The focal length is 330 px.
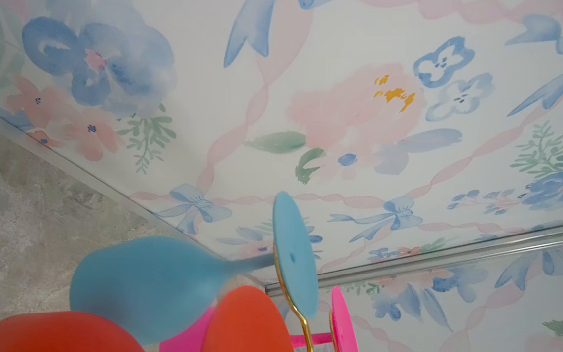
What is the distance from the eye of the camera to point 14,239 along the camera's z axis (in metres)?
0.308

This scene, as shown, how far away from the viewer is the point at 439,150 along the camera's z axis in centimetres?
58.2

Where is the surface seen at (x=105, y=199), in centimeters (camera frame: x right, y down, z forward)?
(-26.5, 3.2, 45.7)

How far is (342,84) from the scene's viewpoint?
1.432 ft

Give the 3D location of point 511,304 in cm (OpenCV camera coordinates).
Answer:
(49.5, 27.3, 83.3)

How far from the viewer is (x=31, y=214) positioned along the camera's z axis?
0.338m

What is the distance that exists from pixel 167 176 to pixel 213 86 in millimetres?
180

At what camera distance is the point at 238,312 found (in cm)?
11.6

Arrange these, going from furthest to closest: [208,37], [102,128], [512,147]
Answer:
1. [512,147]
2. [102,128]
3. [208,37]

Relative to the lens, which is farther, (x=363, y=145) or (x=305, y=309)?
(x=363, y=145)

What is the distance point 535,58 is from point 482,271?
56.7 centimetres

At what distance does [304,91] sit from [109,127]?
0.822 ft

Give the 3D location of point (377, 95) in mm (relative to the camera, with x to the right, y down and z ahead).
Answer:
(111, -90, 462)

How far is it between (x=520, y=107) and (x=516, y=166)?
0.504 feet

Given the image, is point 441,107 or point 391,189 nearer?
point 441,107

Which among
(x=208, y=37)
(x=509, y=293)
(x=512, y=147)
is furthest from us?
(x=509, y=293)

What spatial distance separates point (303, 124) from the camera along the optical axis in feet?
1.571

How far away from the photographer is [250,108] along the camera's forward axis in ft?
1.428

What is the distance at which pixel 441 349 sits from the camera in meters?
0.827

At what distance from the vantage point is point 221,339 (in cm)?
10.2

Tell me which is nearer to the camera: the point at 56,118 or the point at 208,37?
the point at 208,37

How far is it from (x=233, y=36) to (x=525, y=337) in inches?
33.33

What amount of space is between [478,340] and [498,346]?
1.33 inches
